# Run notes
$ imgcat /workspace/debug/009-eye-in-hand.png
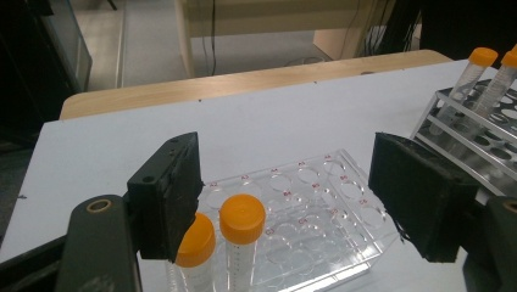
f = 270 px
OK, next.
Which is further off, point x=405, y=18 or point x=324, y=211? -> Point x=405, y=18.
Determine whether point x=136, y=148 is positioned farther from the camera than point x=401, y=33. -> No.
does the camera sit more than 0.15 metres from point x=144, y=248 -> No.
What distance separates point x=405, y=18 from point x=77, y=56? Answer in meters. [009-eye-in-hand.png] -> 1.77 metres.
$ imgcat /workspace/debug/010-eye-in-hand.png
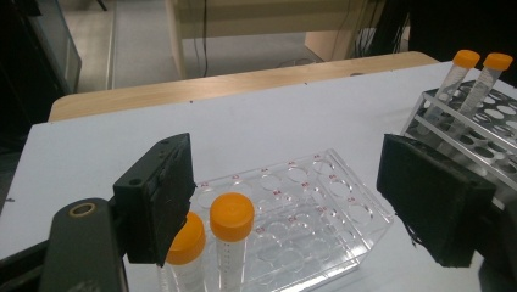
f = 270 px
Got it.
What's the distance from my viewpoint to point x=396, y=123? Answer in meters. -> 0.39 metres.
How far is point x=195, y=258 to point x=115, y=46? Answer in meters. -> 2.51 metres.
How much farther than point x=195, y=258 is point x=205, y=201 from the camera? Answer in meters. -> 0.07 metres.
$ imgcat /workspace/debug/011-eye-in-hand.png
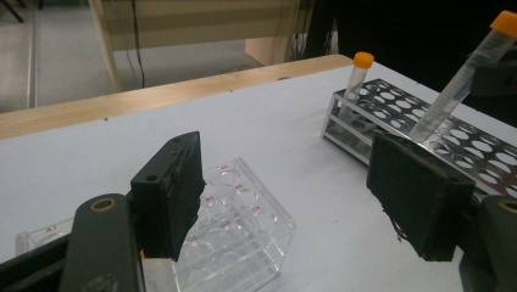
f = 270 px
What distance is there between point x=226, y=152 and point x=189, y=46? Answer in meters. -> 2.31 metres.
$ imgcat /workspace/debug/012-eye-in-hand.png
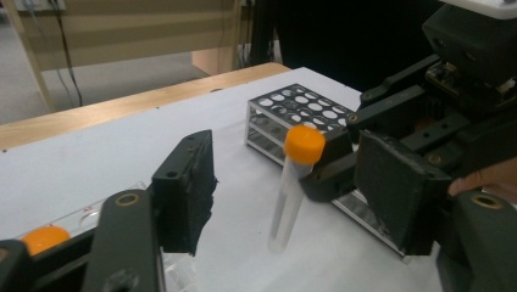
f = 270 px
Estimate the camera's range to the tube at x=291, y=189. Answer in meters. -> 0.16 metres.
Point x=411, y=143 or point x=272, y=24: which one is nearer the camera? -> Point x=411, y=143.
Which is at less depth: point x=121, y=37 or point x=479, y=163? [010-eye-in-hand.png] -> Point x=479, y=163.
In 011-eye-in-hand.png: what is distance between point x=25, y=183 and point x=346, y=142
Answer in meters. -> 0.37 metres.
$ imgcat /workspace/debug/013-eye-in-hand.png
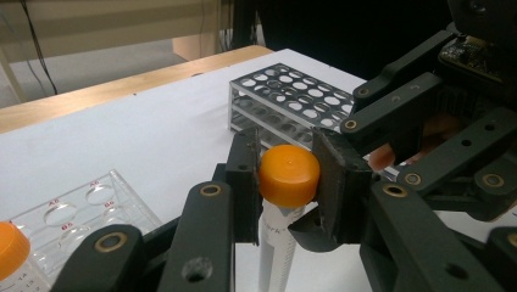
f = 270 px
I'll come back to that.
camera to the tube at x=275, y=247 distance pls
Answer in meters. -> 0.11 metres.
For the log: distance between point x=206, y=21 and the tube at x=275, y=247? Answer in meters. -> 1.83 metres.
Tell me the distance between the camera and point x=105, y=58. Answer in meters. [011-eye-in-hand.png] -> 1.62 metres.
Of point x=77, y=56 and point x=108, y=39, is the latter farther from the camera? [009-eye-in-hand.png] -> Yes.
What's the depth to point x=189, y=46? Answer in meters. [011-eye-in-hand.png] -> 2.38 metres.
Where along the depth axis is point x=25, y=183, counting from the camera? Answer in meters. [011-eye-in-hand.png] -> 0.27 metres.
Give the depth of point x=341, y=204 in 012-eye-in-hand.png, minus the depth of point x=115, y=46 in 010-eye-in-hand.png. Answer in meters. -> -1.87 metres.
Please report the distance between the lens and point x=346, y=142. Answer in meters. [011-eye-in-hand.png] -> 0.35 metres.
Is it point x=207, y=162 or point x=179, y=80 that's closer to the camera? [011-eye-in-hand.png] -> Point x=207, y=162.
